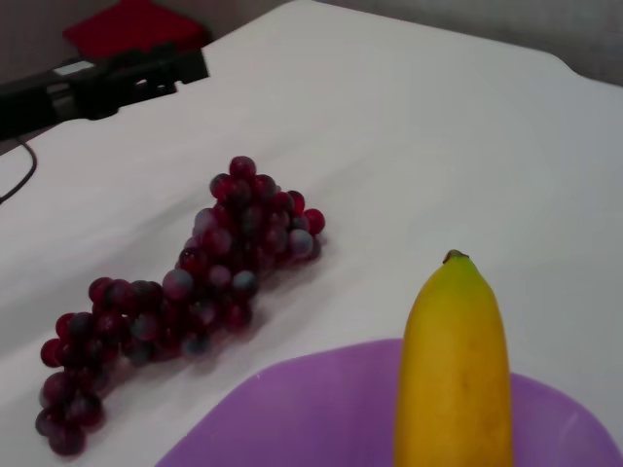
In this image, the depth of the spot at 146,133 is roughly 691mm.
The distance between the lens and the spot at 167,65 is 391mm.
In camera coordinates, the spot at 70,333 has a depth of 369mm.
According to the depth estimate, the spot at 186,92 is 759mm from the camera.
